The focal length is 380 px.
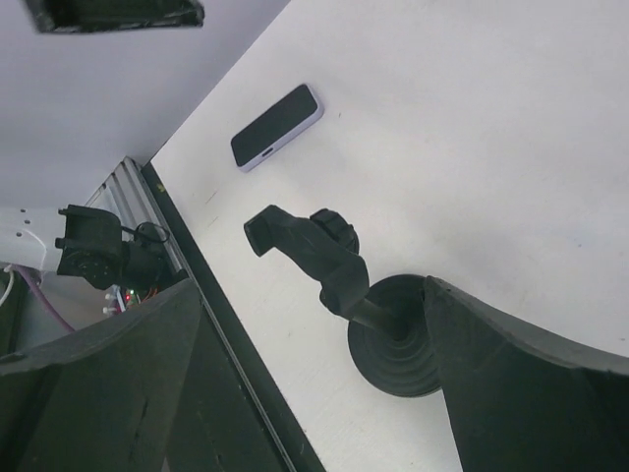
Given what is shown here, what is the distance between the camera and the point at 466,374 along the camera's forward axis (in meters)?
0.108

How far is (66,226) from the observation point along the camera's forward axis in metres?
0.444

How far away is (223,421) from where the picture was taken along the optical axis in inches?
16.69

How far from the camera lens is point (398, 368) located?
0.342 m

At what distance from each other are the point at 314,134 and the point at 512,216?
279mm

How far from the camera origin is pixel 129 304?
581mm

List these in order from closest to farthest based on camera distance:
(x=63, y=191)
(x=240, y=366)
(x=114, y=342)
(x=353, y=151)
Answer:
(x=114, y=342) < (x=240, y=366) < (x=353, y=151) < (x=63, y=191)

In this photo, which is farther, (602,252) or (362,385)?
(362,385)

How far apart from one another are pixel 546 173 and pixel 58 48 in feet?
2.344

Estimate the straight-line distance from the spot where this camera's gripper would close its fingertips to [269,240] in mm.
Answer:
81

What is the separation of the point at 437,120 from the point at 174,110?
0.548 metres

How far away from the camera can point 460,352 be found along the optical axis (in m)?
0.113

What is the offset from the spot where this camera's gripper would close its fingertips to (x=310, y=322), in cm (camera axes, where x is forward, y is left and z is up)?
(27.1, 0.5, -7.1)

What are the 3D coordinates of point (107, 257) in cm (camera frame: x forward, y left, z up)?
(46.7, 25.5, -1.9)

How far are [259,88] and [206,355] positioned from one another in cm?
42.2

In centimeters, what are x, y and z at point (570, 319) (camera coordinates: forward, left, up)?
(30.2, -20.3, -6.2)

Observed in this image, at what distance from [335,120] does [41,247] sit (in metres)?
0.383

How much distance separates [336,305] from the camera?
0.180 m

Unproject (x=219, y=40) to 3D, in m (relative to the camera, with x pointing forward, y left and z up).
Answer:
(0.725, 0.183, 0.381)

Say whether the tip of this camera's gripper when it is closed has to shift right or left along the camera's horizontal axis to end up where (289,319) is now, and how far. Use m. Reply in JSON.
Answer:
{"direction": "left", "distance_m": 0.028}

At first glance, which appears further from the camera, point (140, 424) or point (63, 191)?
point (63, 191)

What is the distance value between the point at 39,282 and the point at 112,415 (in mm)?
845

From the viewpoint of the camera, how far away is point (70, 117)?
0.670 m

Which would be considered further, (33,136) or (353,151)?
(33,136)

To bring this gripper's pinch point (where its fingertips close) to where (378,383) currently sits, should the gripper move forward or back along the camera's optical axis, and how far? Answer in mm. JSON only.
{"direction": "forward", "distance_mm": 200}

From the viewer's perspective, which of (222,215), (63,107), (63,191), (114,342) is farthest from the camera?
(63,191)

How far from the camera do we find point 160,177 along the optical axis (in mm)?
680
